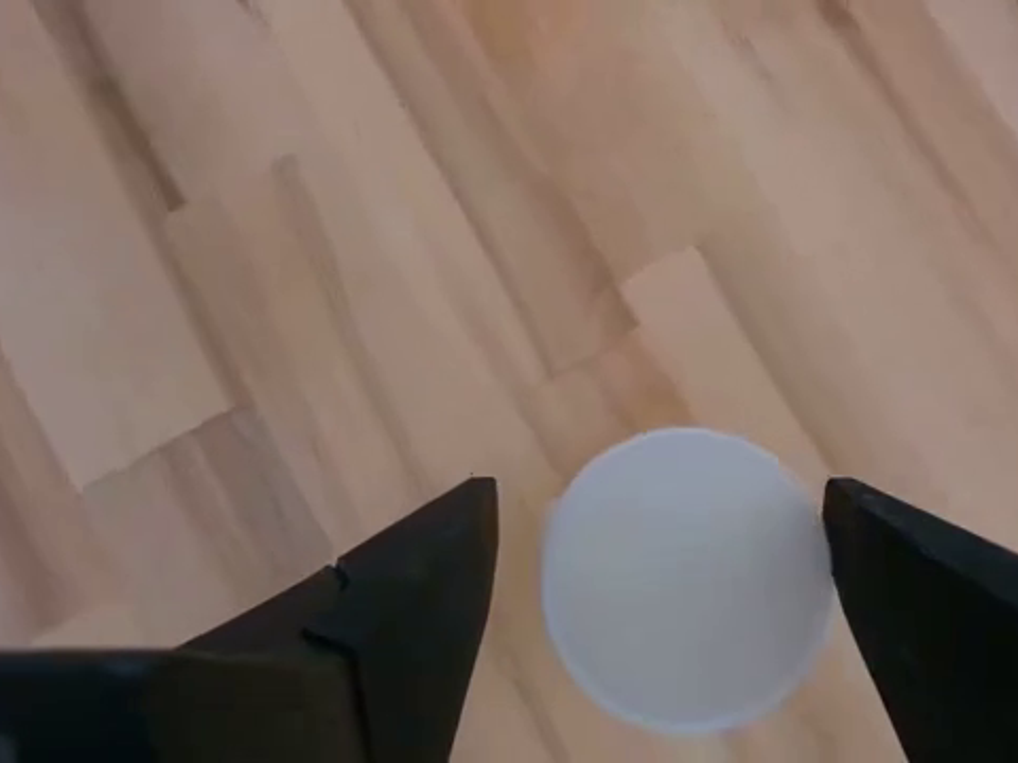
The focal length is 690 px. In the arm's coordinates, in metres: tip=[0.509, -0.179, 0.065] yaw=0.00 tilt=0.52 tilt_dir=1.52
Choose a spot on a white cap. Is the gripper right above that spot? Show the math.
White cap: pixel (686, 552)
Spot straight below the gripper: (669, 503)
Offset right in the image ≈ 0.002 m
Offset up in the image ≈ -0.007 m
Image right, in the arm's axes = (cos(yaw), sin(yaw)) = (cos(0.00), sin(0.00)) = (1.000, 0.000)
Image up, in the arm's axes = (-sin(yaw), cos(yaw)) = (0.000, 1.000)
Move = offset right * image right + offset up * image up = 0.002 * (1.000, 0.000) + (-0.007) * (0.000, 1.000) = (0.002, -0.007) m
Goal = tip + move = (0.509, -0.179) + (0.002, -0.007) = (0.511, -0.186) m
Distance to move = sqrt(0.002^2 + (-0.007)^2) = 0.007 m
Lined up (within 0.02 m)? 0.007 < 0.02, so yes
